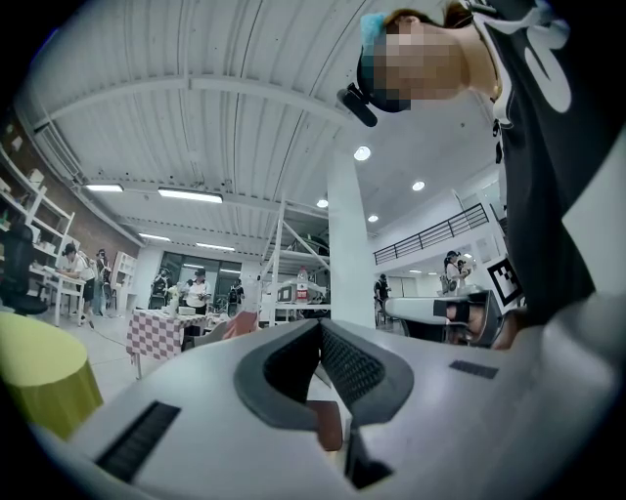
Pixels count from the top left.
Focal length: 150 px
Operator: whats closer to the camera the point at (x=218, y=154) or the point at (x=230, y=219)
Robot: the point at (x=218, y=154)
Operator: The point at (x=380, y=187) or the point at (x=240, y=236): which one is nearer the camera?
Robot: the point at (x=240, y=236)
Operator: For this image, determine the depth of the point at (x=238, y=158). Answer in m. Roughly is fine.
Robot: 1.8 m
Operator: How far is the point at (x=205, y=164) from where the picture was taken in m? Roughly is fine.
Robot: 1.8 m
